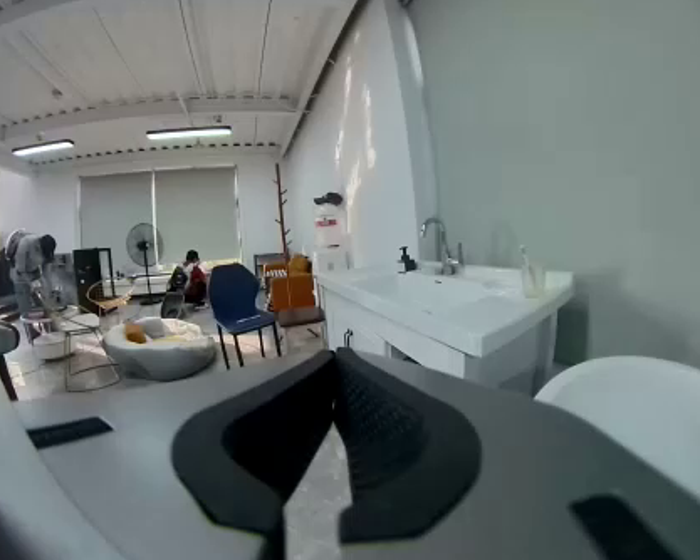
Question: What is the depth value of point (232, 77)?
Answer: 2.249 m.

Question: please estimate depth for point (549, 91)
Answer: 0.644 m.

Question: What depth does the camera see the cup at (529, 272) at?
Answer: 0.690 m.

Question: Which is nearer to the camera, would you say: point (304, 317) or point (177, 166)?
Answer: Point (304, 317).

Question: Where along the depth axis is point (492, 227), counting from the camera?
Answer: 1.075 m.

Question: Which is at less depth: point (512, 186) or point (477, 262)?
Answer: Point (512, 186).

Question: Tell me the distance between point (549, 91) and point (492, 227).
Answer: 0.628 m.

Question: How far is the cup at (529, 272) to point (512, 186)?
Answer: 0.468 m.

